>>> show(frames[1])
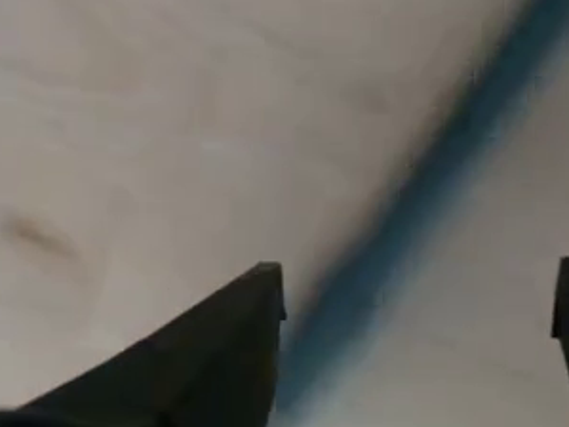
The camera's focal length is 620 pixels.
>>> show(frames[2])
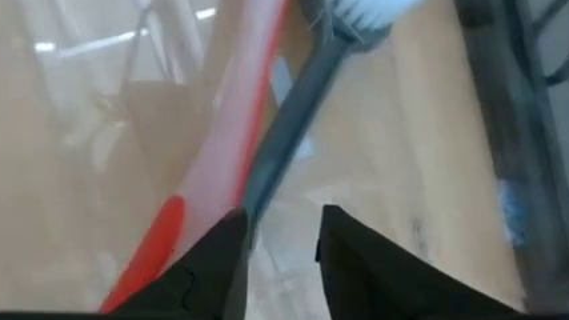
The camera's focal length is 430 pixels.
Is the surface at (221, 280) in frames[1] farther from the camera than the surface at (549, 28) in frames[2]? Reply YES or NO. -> NO
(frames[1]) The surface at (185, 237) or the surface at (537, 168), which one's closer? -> The surface at (537, 168)
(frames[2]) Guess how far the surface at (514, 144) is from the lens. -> Approximately 216 millimeters
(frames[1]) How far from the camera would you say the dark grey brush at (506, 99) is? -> Approximately 138 millimeters
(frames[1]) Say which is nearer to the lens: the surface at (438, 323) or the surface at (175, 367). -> The surface at (175, 367)
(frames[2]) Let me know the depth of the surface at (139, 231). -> Approximately 177 millimeters
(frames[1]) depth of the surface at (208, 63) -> Approximately 152 millimeters
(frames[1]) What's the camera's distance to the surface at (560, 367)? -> Approximately 160 millimeters
